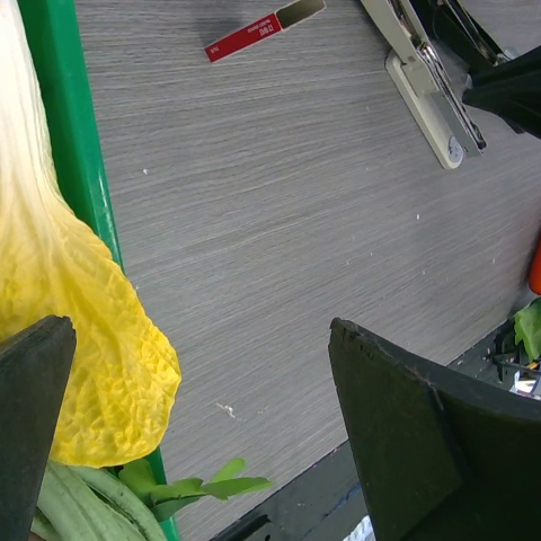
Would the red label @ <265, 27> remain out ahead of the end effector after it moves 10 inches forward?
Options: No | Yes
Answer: No
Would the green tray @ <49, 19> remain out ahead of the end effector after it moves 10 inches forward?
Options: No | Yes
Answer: No
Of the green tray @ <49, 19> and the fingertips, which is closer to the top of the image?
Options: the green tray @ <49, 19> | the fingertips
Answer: the green tray @ <49, 19>
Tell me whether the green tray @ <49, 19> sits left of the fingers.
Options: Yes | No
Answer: Yes
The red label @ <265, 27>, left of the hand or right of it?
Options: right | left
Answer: right
